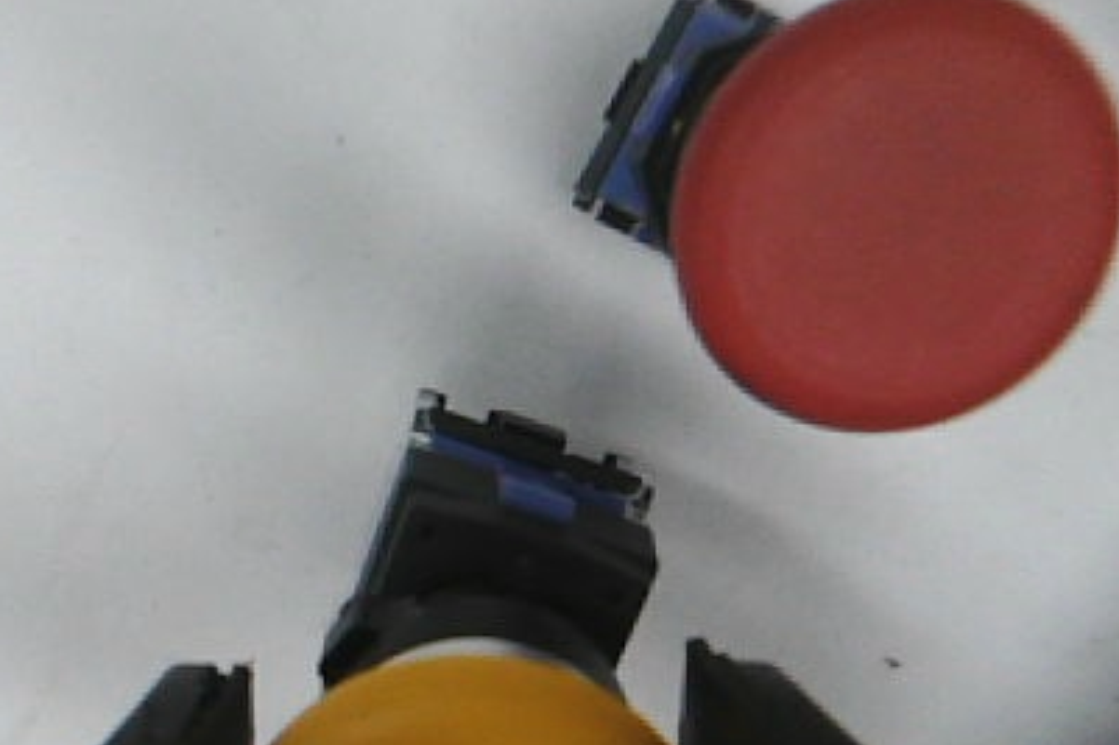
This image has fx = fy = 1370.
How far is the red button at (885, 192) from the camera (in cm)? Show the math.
Physical span: about 3.7 cm
Endpoints: (749, 56), (1045, 352)
Span in pixels = sqrt((1045 - 749)^2 + (352 - 56)^2) = 419 px
Depth = focal length * physical span / span in pixels = 1370 * 3.7 / 419 = 12.1 cm
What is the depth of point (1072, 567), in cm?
20.5
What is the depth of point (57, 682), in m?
0.208
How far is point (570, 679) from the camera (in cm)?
11.2
